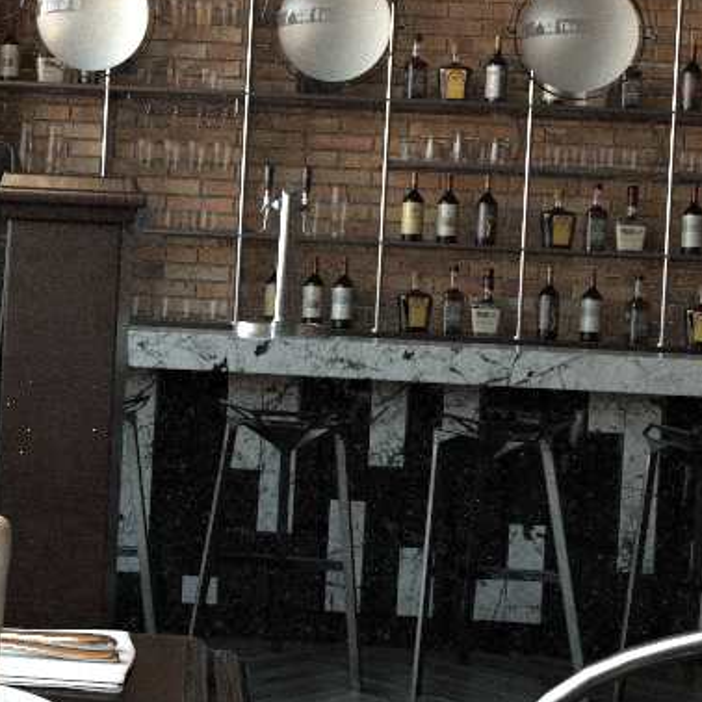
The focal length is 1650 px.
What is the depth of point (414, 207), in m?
6.709
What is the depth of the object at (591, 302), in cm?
672.3
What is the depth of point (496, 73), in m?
6.696
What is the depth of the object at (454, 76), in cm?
673.3
